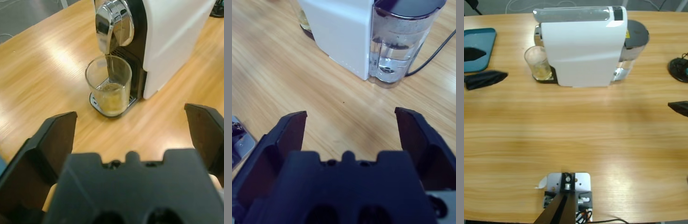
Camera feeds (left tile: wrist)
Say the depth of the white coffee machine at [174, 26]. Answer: 7.8 in
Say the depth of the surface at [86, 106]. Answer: 13.0 in
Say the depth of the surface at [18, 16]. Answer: 73.0 in
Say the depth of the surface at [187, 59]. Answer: 14.1 in
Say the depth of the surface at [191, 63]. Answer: 14.4 in
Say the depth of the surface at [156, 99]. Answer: 12.8 in
